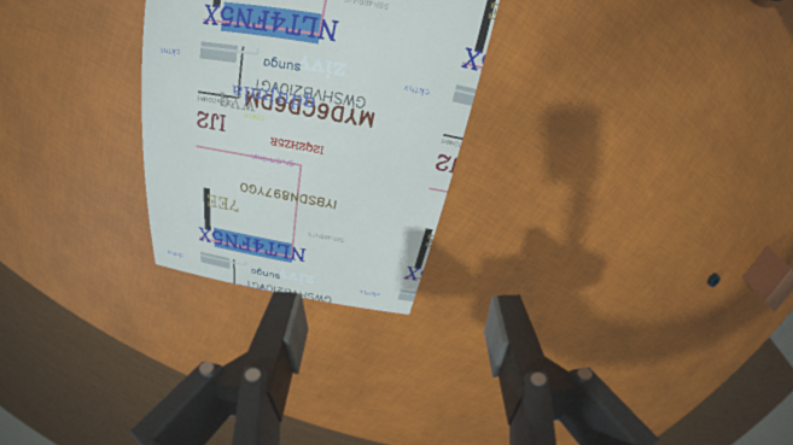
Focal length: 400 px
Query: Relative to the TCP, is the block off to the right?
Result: yes
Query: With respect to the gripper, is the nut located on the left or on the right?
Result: right
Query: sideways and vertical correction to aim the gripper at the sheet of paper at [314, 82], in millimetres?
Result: left: 49 millimeters, up: 54 millimeters
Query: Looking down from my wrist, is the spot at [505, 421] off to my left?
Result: no
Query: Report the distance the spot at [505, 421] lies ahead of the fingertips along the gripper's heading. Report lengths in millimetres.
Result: around 112 millimeters
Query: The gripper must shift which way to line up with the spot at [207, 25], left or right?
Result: left
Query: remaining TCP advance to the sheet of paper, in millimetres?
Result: around 124 millimeters
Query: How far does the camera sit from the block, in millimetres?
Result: around 273 millimeters
